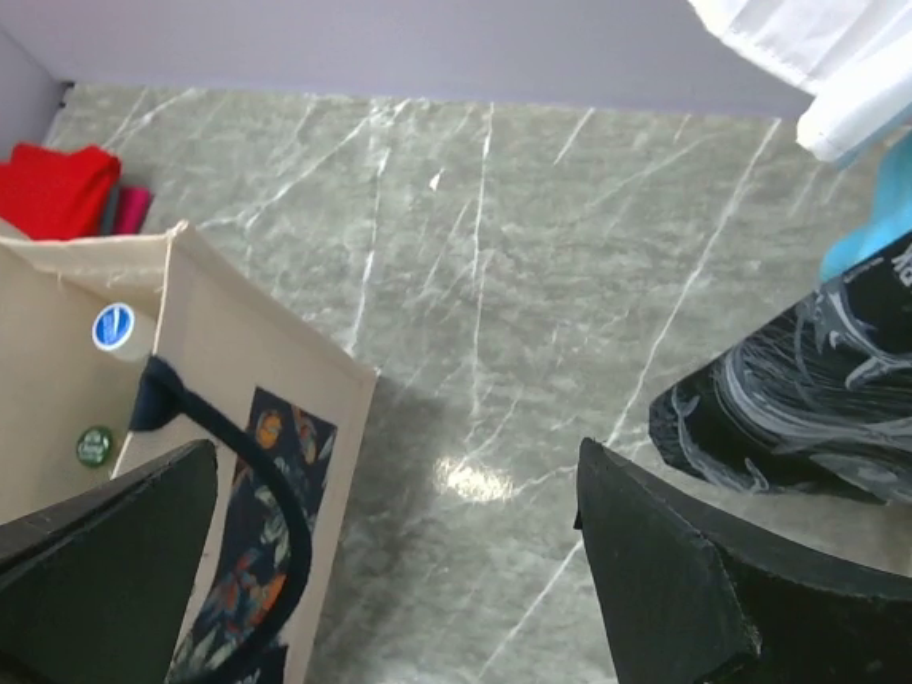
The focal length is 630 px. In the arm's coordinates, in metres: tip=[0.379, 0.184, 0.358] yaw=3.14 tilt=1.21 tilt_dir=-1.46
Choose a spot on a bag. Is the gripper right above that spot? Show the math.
Bag: pixel (5, 390)
Going straight down, the gripper lands at: (546, 543)
Error right in the image ≈ -0.292 m
Error up in the image ≈ 0.081 m
Image right, in the arm's axes = (cos(yaw), sin(yaw)) = (cos(3.14), sin(3.14)) = (-1.000, 0.002)
Image up, in the arm's axes = (-sin(yaw), cos(yaw)) = (-0.002, -1.000)
Move = error right · image right + error up · image up = -0.292 · (-1.000, 0.002) + 0.081 · (-0.002, -1.000) = (0.292, -0.082) m
Target = tip + move = (0.379, 0.184) + (0.292, -0.082) = (0.671, 0.102) m
Distance to move = √(0.292² + (-0.082)²) = 0.303 m
Lined up (within 0.02 m)? 0.303 ≥ 0.02, so no
